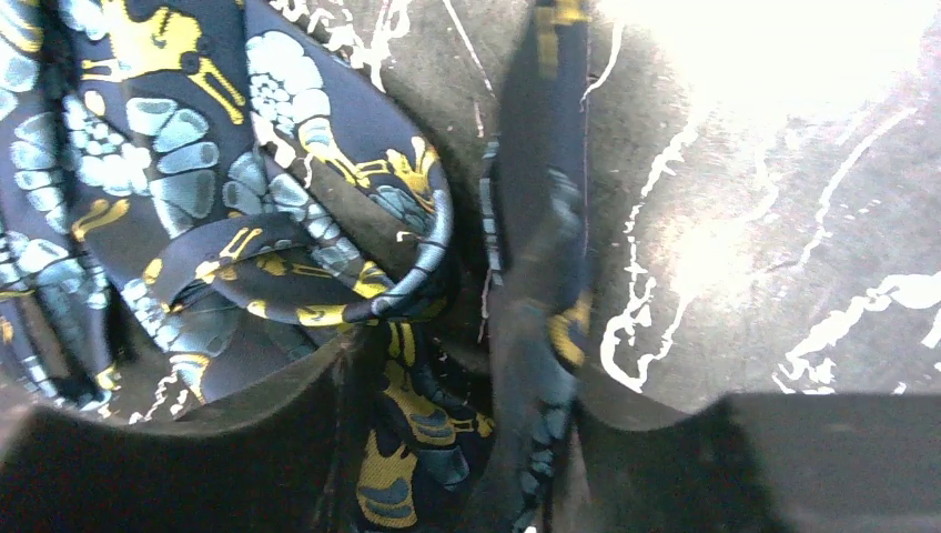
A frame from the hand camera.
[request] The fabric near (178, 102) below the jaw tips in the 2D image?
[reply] no
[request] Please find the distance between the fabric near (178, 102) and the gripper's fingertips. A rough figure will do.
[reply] 10 centimeters
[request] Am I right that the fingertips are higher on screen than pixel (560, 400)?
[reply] yes
